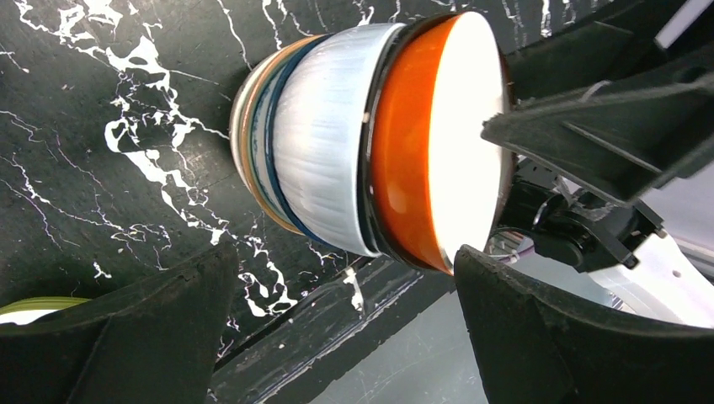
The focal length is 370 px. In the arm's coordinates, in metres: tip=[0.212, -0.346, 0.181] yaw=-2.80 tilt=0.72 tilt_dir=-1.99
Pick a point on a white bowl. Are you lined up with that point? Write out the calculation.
White bowl: at (323, 97)
Spot straight below the gripper: (324, 232)
Gap right in the image ~ 0.003 m
Gap up in the image ~ 0.057 m
Image right, in the arm's axes = (cos(yaw), sin(yaw)) = (cos(-2.80), sin(-2.80)) = (-0.942, -0.335)
Image up, in the arm's axes = (-sin(yaw), cos(yaw)) = (0.335, -0.942)
Move = gap right * image right + gap up * image up = 0.003 * (-0.942, -0.335) + 0.057 * (0.335, -0.942) = (0.016, -0.055) m
Goal = tip + move = (0.212, -0.346) + (0.016, -0.055) = (0.228, -0.401) m
Distance to move = sqrt(0.016**2 + (-0.055)**2) = 0.057 m
Lined up (within 0.02 m)? 0.057 >= 0.02, so no
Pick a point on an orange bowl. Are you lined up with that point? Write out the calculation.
Orange bowl: at (437, 166)
Spot straight below the gripper: (324, 232)
Gap right in the image ~ 0.029 m
Gap up in the image ~ 0.035 m
Image right, in the arm's axes = (cos(yaw), sin(yaw)) = (cos(-2.80), sin(-2.80)) = (-0.942, -0.335)
Image up, in the arm's axes = (-sin(yaw), cos(yaw)) = (0.335, -0.942)
Move = gap right * image right + gap up * image up = 0.029 * (-0.942, -0.335) + 0.035 * (0.335, -0.942) = (-0.016, -0.043) m
Goal = tip + move = (0.212, -0.346) + (-0.016, -0.043) = (0.196, -0.389) m
Distance to move = sqrt((-0.016)**2 + (-0.043)**2) = 0.046 m
Lined up (within 0.02 m)? 0.046 >= 0.02, so no
